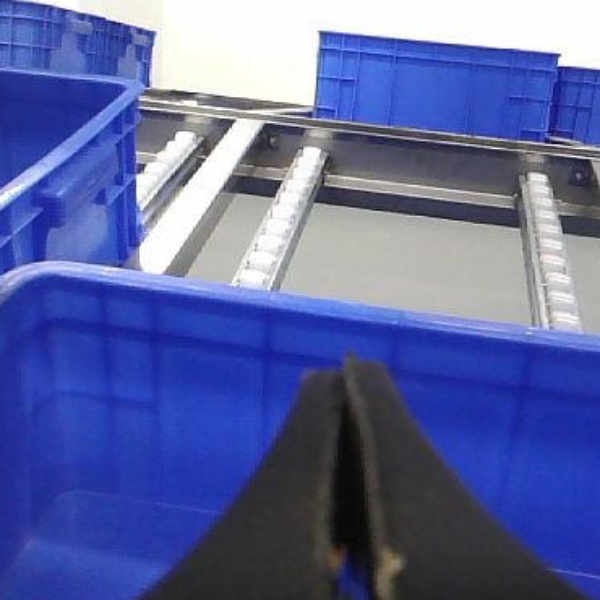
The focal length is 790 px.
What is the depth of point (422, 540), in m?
0.072
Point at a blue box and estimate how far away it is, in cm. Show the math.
Position in the image: (448, 88)
Endpoints: (319, 75), (549, 97)
Span in the image = sqrt((549 - 319)^2 + (97 - 75)^2) = 231 px
Real span ≈ 36.9 cm
Depth = focal length * real span / span in the image = 790 * 36.9 / 231 = 126.2 cm
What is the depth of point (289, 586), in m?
0.065
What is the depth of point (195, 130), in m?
1.019
